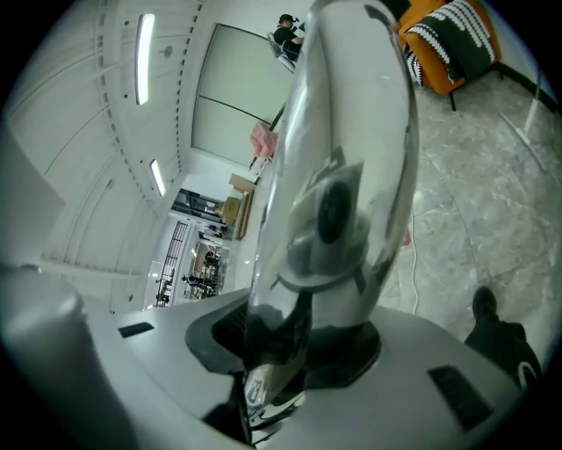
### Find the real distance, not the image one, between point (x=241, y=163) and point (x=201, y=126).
1.71 meters.

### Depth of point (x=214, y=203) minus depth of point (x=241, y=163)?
2.55 meters.

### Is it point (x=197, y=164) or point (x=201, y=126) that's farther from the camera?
Point (x=197, y=164).

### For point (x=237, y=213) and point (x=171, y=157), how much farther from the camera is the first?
2.28 meters.

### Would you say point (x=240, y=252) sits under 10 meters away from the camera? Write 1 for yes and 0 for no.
1

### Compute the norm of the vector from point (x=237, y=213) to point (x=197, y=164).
2.39 meters.

